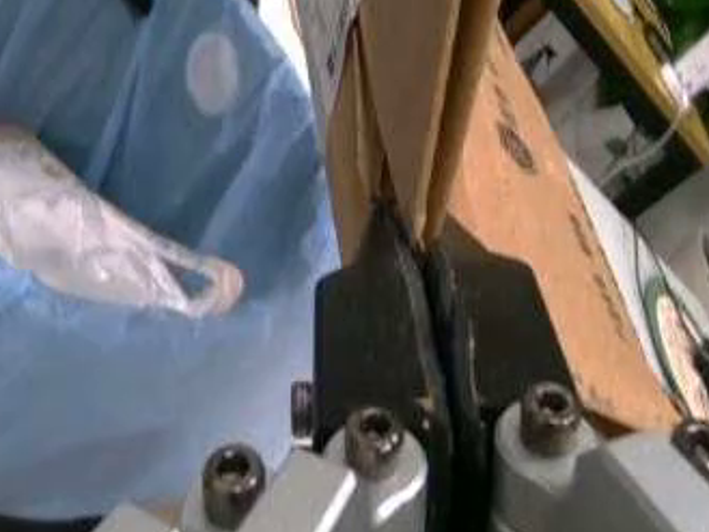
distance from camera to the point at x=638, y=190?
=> It's about 180.9 cm away.
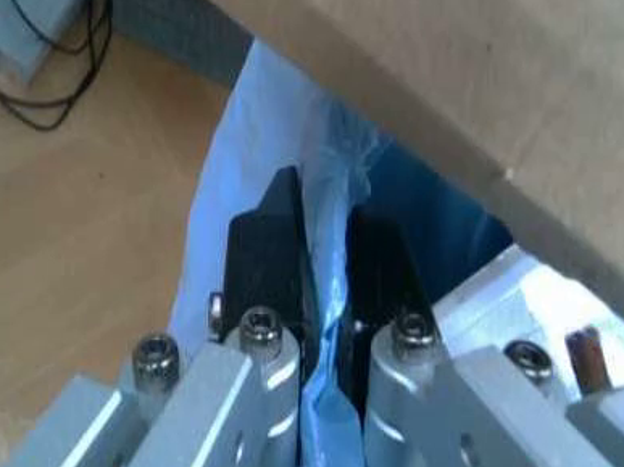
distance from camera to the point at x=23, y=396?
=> It's about 74.9 cm away.
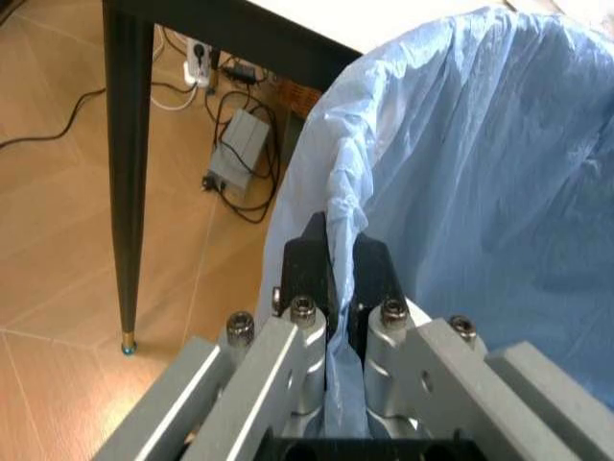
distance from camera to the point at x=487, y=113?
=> It's about 18.6 cm away.
